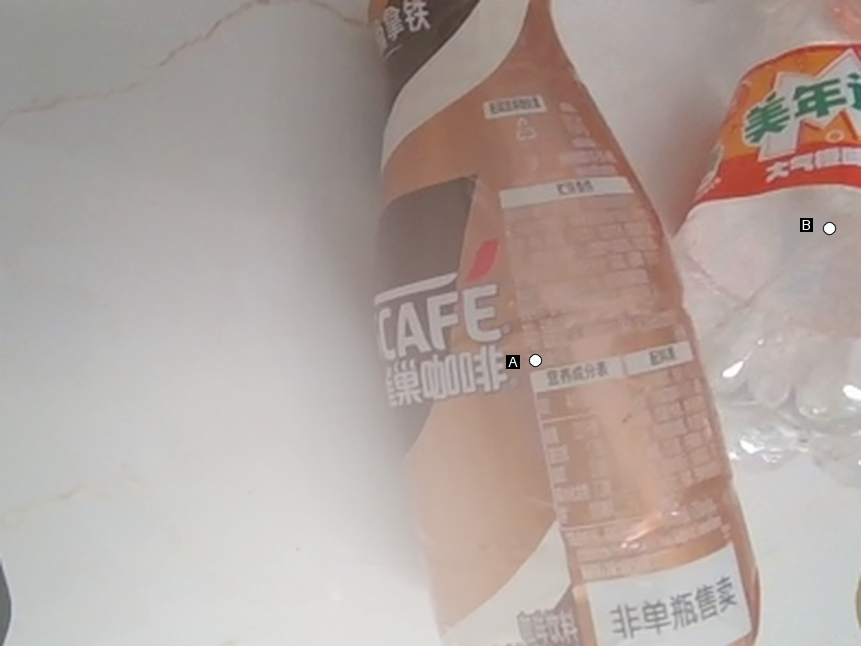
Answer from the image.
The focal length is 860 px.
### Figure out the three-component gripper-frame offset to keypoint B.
The arm brings its fingertips to keypoint B by translating the gripper 81 millimeters to the right, 1 millimeter up and 89 millimeters forward.

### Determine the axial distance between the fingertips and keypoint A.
The remaining forward travel before the fingers are even with keypoint A is 47 millimeters.

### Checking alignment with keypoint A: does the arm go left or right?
In this image, keypoint A sits on the gripper's right.

